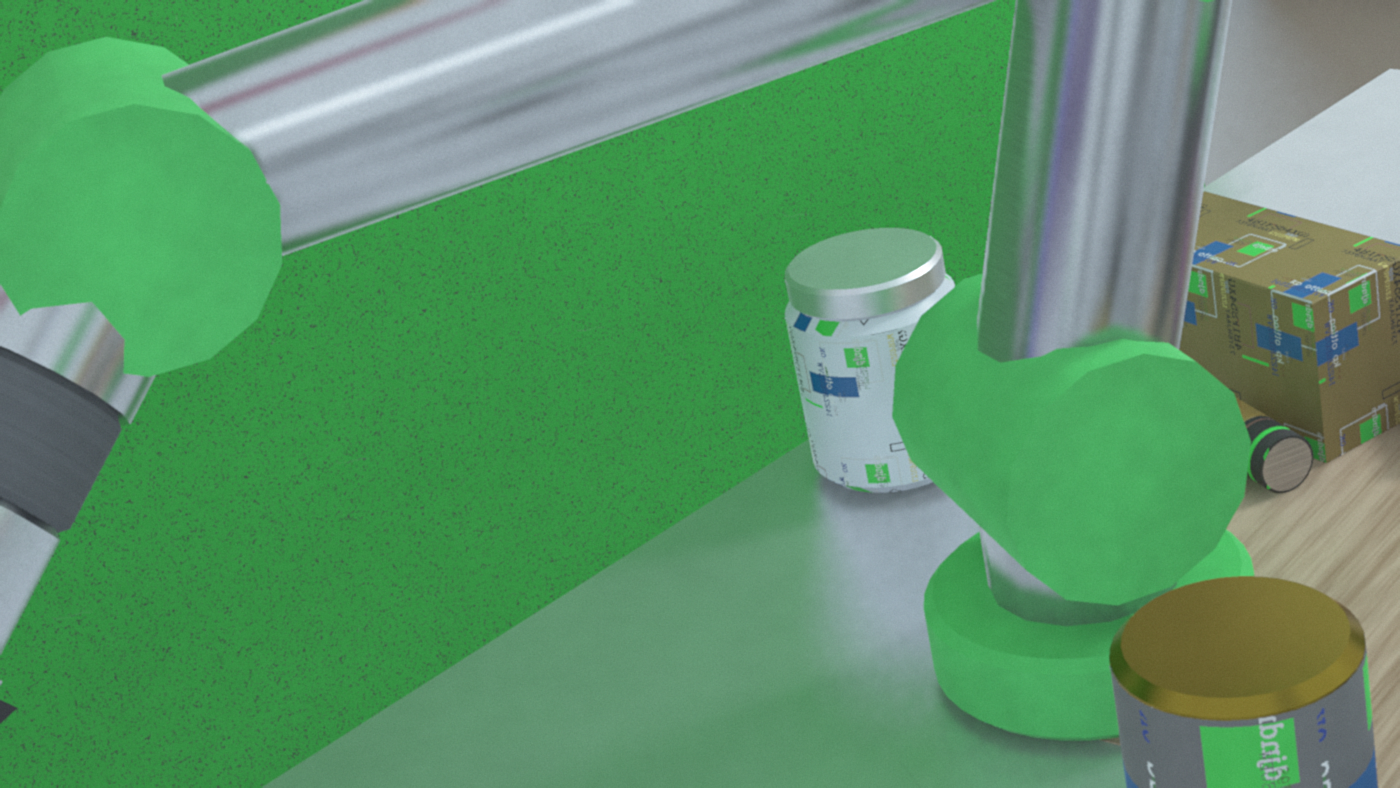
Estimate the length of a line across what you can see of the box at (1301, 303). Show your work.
Actual size ≈ 9.3 cm
Endpoints: (1283, 425), (1314, 221)
Size in pixels = √((1314 - 1283)² + (425 - 221)²) = 206 px
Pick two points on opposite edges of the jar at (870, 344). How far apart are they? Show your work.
Actual size ≈ 11.7 cm
Endpoints: (870, 229), (870, 491)
Size in pixels = 491 - 229 = 262 px
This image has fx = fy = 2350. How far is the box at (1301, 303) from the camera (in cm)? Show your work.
Distance = focal length · actual size / size in pixels = 2350 · 9.3 / 206 = 106.1 cm
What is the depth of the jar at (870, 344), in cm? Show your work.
Distance = focal length · actual size / size in pixels = 2350 · 11.7 / 262 = 104.9 cm
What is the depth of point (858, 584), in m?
0.978
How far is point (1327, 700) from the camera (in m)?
0.663
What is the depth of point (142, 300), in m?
0.784
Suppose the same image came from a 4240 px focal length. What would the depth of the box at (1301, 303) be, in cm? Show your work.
Distance = focal length · actual size / size in pixels = 4240 · 9.3 / 206 = 191.4 cm
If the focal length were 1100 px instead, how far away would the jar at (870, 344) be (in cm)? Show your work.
Distance = focal length · actual size / size in pixels = 1100 · 11.7 / 262 = 49.1 cm
